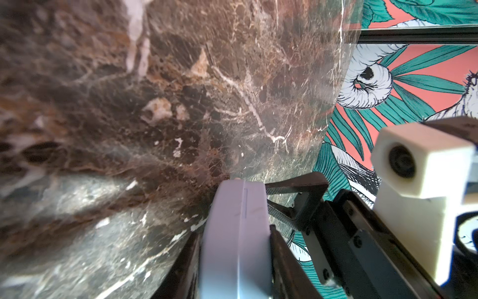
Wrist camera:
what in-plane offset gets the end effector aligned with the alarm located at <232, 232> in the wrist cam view Correction is 1 millimetre left and 5 millimetres up.
